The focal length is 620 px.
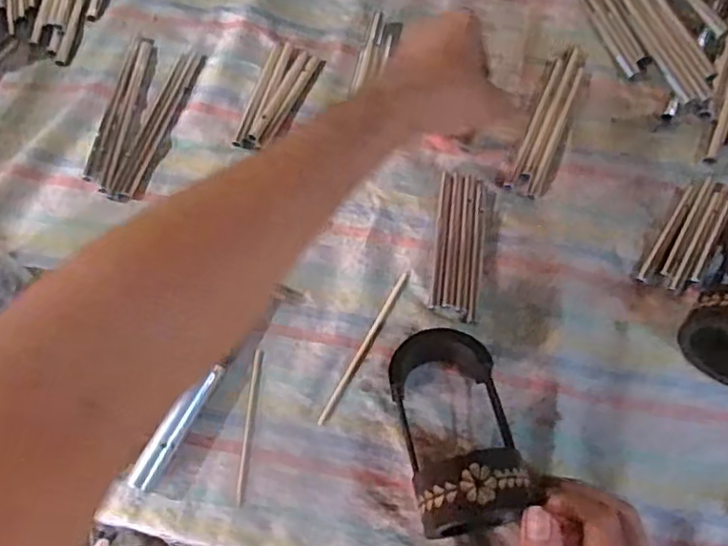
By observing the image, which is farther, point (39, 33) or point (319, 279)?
point (39, 33)

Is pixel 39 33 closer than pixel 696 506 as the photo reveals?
No

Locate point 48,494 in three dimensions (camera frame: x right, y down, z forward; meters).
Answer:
(-0.115, 0.081, 0.227)

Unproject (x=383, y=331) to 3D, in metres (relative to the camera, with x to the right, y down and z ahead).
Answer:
(0.014, 0.042, 0.448)

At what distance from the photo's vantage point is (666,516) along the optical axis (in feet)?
1.302

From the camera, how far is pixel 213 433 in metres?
0.424

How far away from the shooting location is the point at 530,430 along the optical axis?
0.418 metres

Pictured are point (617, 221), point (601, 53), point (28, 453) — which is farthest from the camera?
point (601, 53)

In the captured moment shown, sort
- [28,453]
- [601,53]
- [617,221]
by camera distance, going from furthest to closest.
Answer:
[601,53], [617,221], [28,453]

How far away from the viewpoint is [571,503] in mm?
349

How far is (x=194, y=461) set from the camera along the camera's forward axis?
0.416 metres

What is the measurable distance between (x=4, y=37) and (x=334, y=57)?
28.8 cm

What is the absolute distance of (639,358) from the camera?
434 millimetres

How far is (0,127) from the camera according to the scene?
0.514m

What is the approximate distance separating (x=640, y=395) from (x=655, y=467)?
0.153 feet

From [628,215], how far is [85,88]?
447mm

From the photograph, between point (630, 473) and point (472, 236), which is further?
point (472, 236)

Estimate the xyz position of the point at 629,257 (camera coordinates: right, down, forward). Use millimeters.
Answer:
(195, -12, 459)

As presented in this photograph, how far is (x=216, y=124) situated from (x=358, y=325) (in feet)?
0.679

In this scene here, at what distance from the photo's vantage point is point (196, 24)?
1.785 ft

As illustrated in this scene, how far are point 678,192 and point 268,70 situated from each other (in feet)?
1.117

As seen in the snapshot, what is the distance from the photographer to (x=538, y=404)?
16.70 inches

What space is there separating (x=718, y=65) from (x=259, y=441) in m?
0.464
